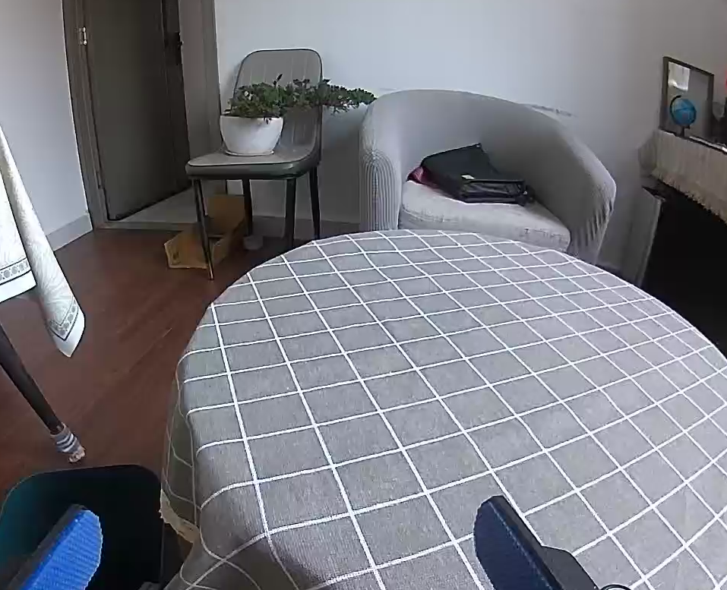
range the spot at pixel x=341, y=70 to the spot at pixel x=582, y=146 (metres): 0.9
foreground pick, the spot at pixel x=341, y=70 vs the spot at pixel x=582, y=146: spot at pixel x=582, y=146
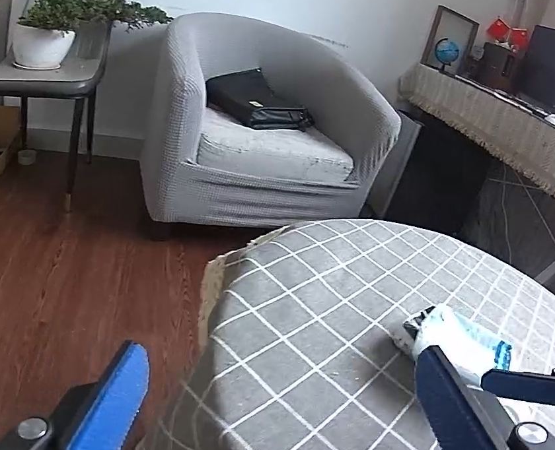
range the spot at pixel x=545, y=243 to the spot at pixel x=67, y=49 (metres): 1.9
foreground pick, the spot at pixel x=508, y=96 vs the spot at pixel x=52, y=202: spot at pixel x=52, y=202
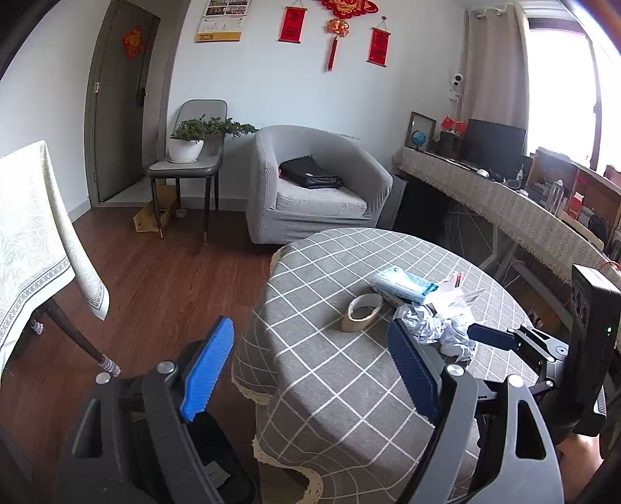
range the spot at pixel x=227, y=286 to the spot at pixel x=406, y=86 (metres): 1.8
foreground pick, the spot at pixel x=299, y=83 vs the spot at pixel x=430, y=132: spot at pixel x=299, y=83
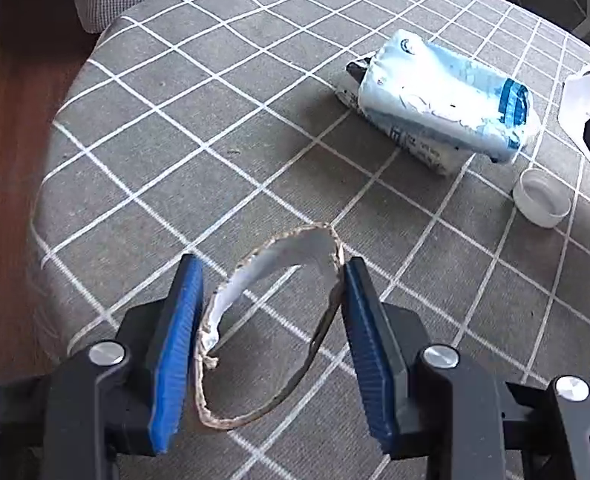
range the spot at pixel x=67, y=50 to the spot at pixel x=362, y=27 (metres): 1.0
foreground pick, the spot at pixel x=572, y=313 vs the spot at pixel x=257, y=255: spot at pixel x=257, y=255
